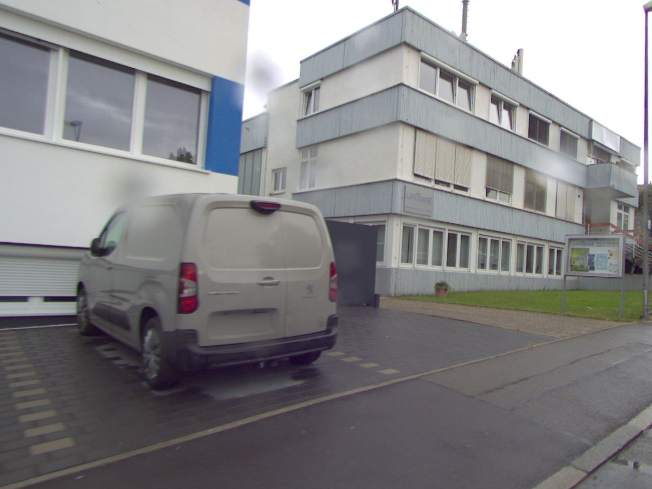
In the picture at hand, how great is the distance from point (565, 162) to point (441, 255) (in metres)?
10.6

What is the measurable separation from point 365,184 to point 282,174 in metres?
6.84

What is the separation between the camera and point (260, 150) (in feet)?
81.8

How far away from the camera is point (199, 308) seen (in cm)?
406

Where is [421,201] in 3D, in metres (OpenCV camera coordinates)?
(3.56, -1.55, 17.19)

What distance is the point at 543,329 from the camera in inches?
323

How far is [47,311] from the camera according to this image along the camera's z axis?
296 inches

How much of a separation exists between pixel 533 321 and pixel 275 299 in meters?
6.79

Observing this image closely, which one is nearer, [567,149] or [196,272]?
[196,272]

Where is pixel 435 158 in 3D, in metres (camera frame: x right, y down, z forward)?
(4.24, -3.22, 17.85)

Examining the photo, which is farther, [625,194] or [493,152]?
[625,194]

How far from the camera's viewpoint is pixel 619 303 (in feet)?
43.3

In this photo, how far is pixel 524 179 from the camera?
21752mm

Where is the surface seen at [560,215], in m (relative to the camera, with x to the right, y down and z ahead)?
(12.44, -1.46, 23.88)

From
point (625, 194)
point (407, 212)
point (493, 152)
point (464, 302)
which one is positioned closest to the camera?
point (464, 302)

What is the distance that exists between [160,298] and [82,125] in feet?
30.3

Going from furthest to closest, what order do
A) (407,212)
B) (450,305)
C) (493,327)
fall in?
(407,212), (450,305), (493,327)

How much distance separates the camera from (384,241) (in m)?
17.2

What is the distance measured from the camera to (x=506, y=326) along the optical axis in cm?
822

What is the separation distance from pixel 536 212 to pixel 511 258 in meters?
2.80

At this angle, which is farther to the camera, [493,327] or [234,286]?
[493,327]

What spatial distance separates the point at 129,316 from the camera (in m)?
4.87

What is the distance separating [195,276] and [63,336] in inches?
143
